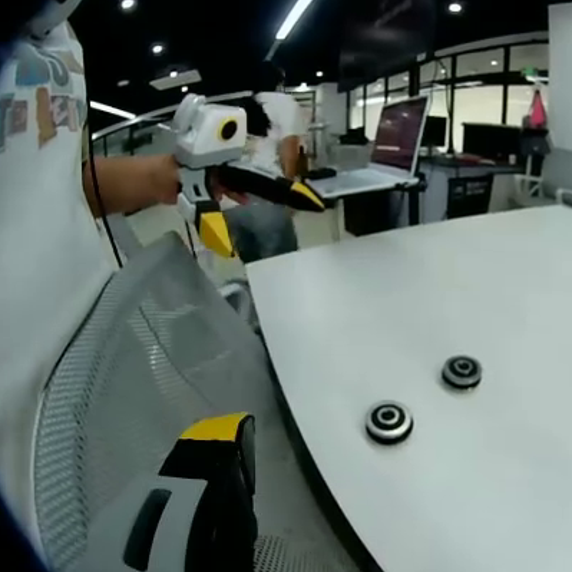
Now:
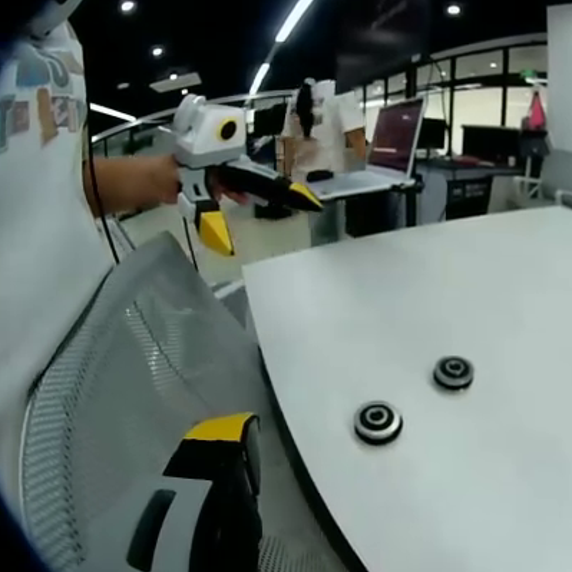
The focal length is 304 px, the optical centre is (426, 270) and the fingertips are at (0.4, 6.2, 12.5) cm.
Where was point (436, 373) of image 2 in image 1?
[445, 372]
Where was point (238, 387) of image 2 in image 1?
[242, 386]
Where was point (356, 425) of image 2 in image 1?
[367, 424]
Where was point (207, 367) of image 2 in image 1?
[209, 366]
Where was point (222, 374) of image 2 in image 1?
[225, 373]
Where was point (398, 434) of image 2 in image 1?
[409, 434]
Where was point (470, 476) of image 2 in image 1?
[480, 475]
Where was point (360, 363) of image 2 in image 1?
[368, 362]
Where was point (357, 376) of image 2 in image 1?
[364, 377]
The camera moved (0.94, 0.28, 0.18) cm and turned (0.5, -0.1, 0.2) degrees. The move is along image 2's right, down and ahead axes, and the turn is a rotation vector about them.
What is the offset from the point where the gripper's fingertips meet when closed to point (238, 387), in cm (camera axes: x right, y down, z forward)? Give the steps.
Same point in image 1: (242, 386)
Lens distortion: too large to triangulate
Depth ≈ 25.2 cm
Right of the camera ≈ -19.3 cm
Down from the camera ≈ 12.0 cm
From the fingertips = (right, down, depth) - fingertips = (-19.3, 12.0, 25.2) - (0.4, 6.2, 12.5) = (-19.7, 5.8, 12.7) cm
Between the fingers? no
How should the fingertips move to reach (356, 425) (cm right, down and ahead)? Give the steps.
Same point in image 1: (367, 424)
Lens distortion: too large to triangulate
Depth ≈ 23.9 cm
Right of the camera ≈ -6.2 cm
Down from the camera ≈ 13.6 cm
From the fingertips = (right, down, depth) - fingertips = (-6.2, 13.6, 23.9) - (0.4, 6.2, 12.5) = (-6.6, 7.4, 11.4) cm
Between the fingers? no
